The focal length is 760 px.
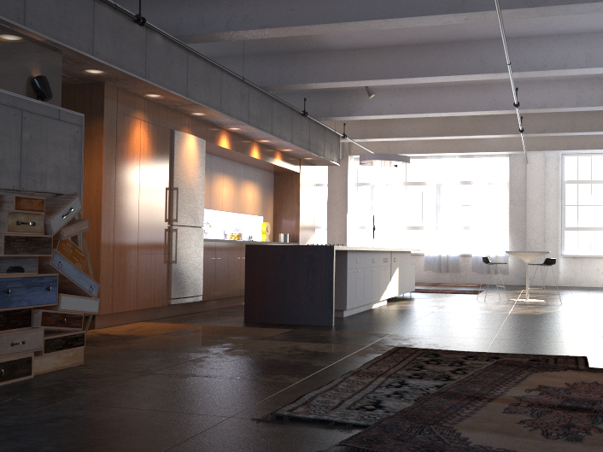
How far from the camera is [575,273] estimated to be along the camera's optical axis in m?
21.3

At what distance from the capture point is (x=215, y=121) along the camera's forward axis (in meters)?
10.8

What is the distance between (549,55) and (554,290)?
926 centimetres

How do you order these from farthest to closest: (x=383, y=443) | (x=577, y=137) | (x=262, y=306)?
(x=577, y=137), (x=262, y=306), (x=383, y=443)

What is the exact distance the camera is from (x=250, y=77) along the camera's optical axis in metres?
12.0

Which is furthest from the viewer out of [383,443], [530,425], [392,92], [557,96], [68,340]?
[392,92]

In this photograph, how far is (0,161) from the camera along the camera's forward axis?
6.03m

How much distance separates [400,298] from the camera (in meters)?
14.5

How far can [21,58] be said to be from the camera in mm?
6437

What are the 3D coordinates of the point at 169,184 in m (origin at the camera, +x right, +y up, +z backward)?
(-1.71, 0.54, -9.79)

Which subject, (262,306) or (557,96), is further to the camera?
(557,96)

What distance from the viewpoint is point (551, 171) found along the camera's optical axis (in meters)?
21.4

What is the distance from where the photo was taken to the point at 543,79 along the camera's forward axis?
13273 mm

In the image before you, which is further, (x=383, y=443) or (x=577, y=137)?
(x=577, y=137)

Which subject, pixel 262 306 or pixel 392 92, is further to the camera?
pixel 392 92

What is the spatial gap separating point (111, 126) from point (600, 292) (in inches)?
534

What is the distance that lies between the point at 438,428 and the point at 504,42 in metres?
5.91

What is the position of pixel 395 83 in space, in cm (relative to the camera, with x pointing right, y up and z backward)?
(142, 218, -1155)

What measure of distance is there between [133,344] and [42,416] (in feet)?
9.91

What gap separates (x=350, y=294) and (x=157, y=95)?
3.69 metres

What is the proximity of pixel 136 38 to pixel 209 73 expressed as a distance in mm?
1849

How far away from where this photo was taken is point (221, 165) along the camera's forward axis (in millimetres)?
12717

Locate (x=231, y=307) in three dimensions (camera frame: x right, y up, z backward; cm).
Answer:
(-108, -126, -1175)
